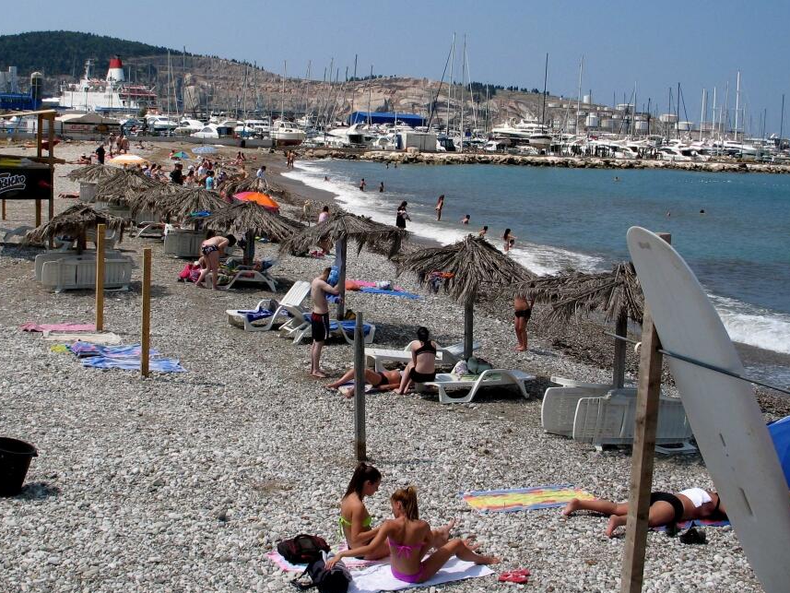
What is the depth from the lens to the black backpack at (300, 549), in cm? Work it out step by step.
Edges: (281, 556), (325, 541)
Actual span across the view ≈ 29.9 cm
Span in the image = √((325 - 281)² + (556 - 541)²) = 46 px
Focal length ≈ 920 px
Distance from the camera = focal length × actual span / span in the image = 920 × 29.9 / 46 = 598.0 cm
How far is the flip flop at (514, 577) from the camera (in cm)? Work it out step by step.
Edges: (498, 577), (529, 577)
Actual span across the view ≈ 20.2 cm
Span in the image = 529 - 498 = 31 px
Distance from the camera = focal length × actual span / span in the image = 920 × 20.2 / 31 = 599.5 cm
